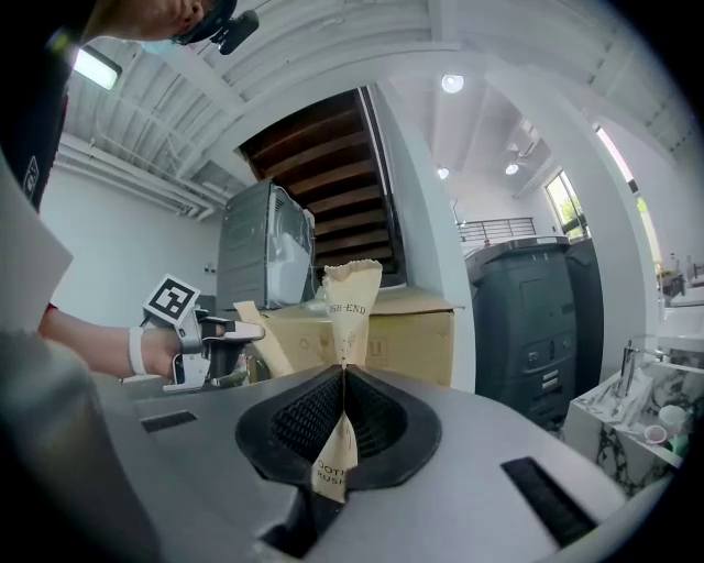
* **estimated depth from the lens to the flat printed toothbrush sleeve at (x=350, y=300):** 4.1 inches.
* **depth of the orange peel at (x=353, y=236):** Not in frame.
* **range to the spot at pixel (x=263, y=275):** 32.3 inches.
